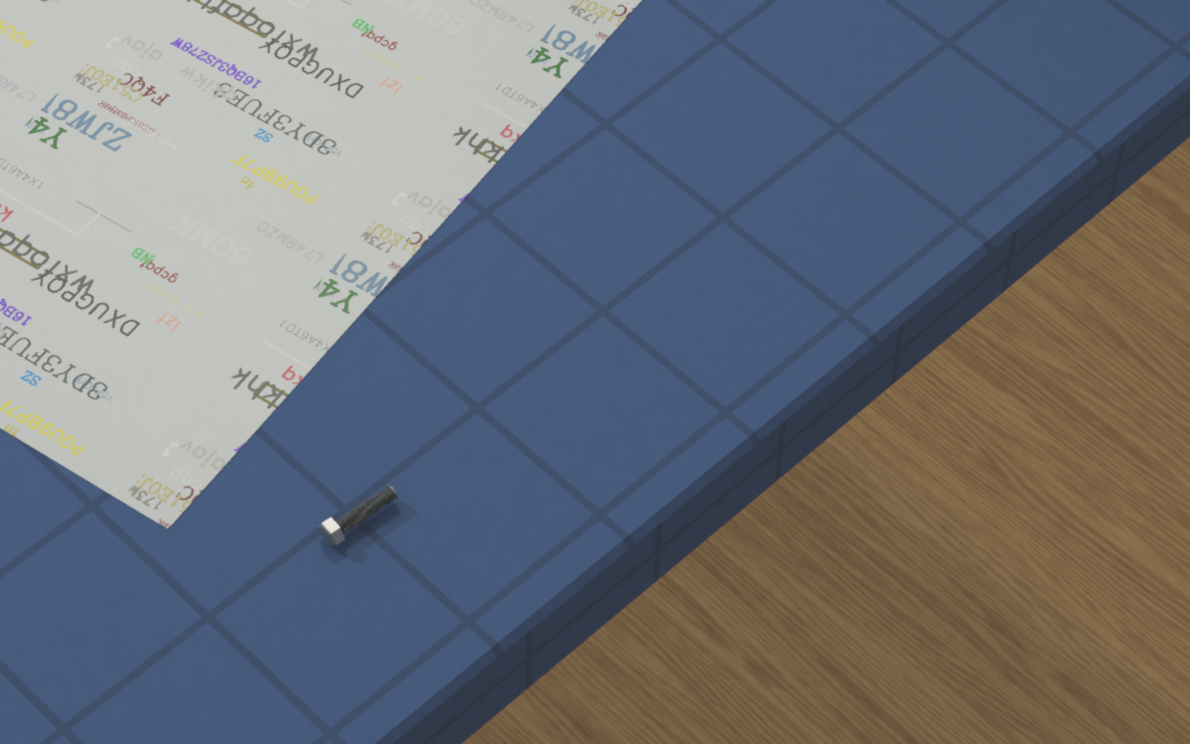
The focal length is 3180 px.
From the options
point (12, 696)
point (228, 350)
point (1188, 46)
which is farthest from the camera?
point (1188, 46)

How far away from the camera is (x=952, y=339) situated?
1873mm

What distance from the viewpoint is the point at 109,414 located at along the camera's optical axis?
0.777 metres

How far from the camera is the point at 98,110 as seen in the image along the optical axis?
834mm

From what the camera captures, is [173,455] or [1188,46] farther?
[1188,46]

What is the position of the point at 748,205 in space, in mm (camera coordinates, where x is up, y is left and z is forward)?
(43, -40, 818)

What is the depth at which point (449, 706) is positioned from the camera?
0.738 metres

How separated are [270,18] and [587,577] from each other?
19.5 centimetres

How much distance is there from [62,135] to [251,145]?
0.162 feet

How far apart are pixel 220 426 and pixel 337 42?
0.127m

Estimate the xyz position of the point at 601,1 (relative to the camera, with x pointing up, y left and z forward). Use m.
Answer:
(0.100, -0.002, 0.858)

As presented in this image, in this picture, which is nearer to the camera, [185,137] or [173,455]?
[173,455]

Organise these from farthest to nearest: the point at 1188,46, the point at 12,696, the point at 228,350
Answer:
the point at 1188,46
the point at 228,350
the point at 12,696

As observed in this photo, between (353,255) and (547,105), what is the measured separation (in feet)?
0.229

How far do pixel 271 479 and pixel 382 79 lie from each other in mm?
129

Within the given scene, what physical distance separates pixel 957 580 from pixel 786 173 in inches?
38.52

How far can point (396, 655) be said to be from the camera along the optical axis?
73.9 centimetres

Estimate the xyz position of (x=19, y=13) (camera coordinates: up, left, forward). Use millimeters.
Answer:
(96, 155, 853)

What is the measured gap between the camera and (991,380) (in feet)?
6.090

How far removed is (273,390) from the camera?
2.566ft

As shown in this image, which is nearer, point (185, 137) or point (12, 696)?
point (12, 696)

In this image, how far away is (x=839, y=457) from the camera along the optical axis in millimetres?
1824

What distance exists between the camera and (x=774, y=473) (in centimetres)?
79.8
